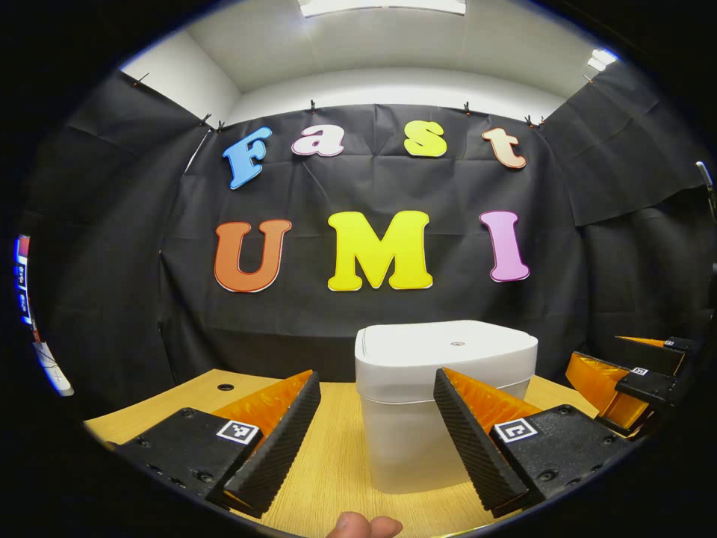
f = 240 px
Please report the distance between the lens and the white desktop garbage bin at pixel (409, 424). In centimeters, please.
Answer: roughly 16.7 centimeters
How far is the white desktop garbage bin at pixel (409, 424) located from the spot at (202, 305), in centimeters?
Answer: roughly 82.1 centimeters
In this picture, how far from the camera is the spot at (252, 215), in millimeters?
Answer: roughly 824 millimeters
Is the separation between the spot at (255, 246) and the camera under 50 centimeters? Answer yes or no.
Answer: no
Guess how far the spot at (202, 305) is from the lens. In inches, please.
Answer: roughly 28.3 inches
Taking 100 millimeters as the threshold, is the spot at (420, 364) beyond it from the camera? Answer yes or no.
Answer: yes
